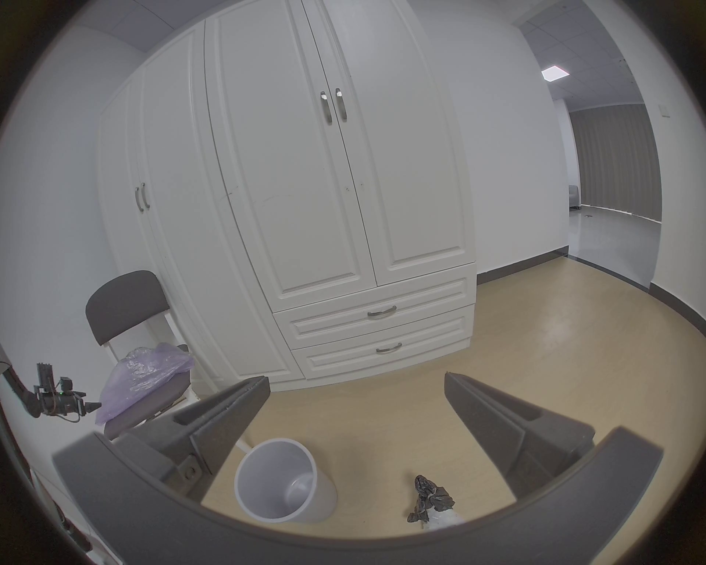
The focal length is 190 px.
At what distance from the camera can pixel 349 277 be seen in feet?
2.120

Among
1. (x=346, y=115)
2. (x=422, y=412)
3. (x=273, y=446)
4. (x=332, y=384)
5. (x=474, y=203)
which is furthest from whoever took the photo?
(x=474, y=203)

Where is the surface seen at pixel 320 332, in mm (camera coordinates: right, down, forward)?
(-125, 190, 718)

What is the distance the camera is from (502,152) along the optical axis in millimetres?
967

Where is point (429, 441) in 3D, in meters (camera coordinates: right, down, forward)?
(0.258, 0.529, 0.497)

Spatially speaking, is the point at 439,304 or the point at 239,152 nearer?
the point at 239,152

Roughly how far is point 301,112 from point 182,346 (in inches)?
37.66

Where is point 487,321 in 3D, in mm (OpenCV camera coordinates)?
(775, 217, 944)

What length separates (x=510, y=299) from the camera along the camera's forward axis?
1043 millimetres

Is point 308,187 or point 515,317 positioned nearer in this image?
point 308,187

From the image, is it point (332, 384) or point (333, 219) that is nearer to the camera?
point (333, 219)

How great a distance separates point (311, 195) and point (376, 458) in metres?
0.871

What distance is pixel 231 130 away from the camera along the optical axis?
43.6 cm

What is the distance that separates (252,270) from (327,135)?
49.7 cm

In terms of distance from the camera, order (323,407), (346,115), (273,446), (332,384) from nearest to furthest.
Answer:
1. (273,446)
2. (346,115)
3. (323,407)
4. (332,384)

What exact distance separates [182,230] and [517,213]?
2.006 meters

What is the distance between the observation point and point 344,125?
46.7 cm

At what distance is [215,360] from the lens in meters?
0.754

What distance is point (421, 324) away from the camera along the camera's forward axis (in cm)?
73.6

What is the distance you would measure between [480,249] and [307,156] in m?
1.294

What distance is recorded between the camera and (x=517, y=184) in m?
1.047

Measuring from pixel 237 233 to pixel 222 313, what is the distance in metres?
0.331

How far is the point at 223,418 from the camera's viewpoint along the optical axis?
0.168 ft
